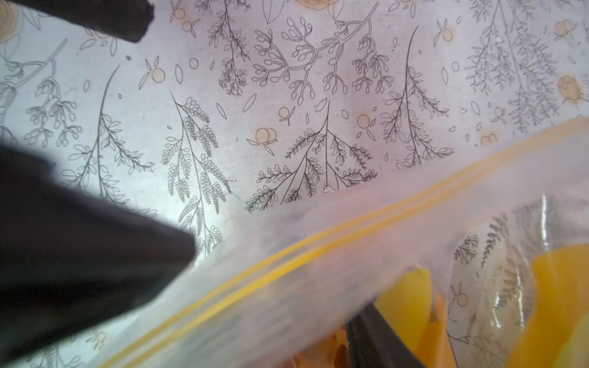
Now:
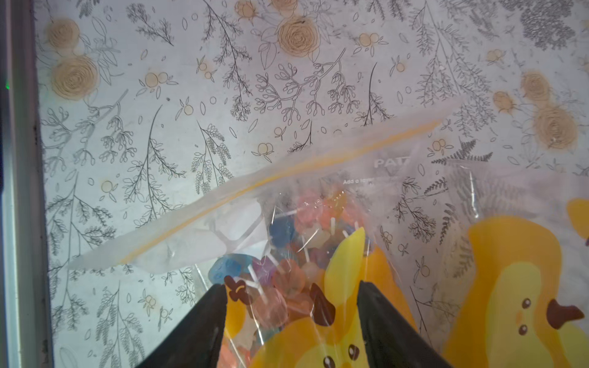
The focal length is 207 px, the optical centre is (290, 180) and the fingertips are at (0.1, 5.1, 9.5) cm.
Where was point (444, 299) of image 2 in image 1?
[482, 334]
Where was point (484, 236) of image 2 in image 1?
[556, 268]
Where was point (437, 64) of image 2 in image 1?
[493, 34]
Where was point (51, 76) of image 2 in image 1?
out of view
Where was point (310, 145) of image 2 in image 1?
[327, 133]
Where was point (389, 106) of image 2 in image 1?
[431, 86]
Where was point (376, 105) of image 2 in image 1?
[414, 84]
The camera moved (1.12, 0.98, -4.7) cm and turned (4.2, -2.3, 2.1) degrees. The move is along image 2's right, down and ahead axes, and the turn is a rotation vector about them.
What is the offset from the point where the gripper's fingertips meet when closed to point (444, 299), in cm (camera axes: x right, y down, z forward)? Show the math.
Same point in image 1: (482, 334)
Lens distortion: small
With the camera's turn undone = (482, 334) rotated by (-4.2, 2.3, -2.1) degrees = (517, 358)
Shift in x = 517 - 444 = 73 px
Pixels from centre = 517 - 290 = 227 px
Depth = (focal length * move right - pixels from centre * move ahead) / shift = (207 * 1.12 - 227 * (-4.7)) / 73 = (231.84 - (-1066.9)) / 73 = 1298.74 / 73 = 17.8 cm
Right of the camera ~ 13.3 cm
Down from the camera ~ 9.6 cm
From the fingertips = (right, down, depth) - fingertips = (13.3, 9.6, 17.8) - (0.1, 5.1, 9.5) = (13.2, 4.5, 8.3) cm
Would the fingertips close on that exact spot? no
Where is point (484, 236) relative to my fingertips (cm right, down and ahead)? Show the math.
Same point in image 1: (556, 268)
Lens distortion: small
With the camera's turn undone = (556, 268) rotated by (-4.2, 2.3, -2.1) degrees = (593, 281)
Shift in x = 593 - 484 = 109 px
Pixels from centre = 593 - 290 = 303 px
Depth = (focal length * move right - pixels from centre * move ahead) / shift = (207 * 1.12 - 303 * (-4.7)) / 109 = (231.84 - (-1424.1)) / 109 = 1655.94 / 109 = 15.2 cm
Right of the camera ~ 14.3 cm
Down from the camera ~ 3.9 cm
From the fingertips = (right, down, depth) - fingertips = (14.3, 3.9, 15.2) - (0.1, 5.1, 9.5) = (14.2, -1.2, 5.7) cm
Would the fingertips close on that exact spot? no
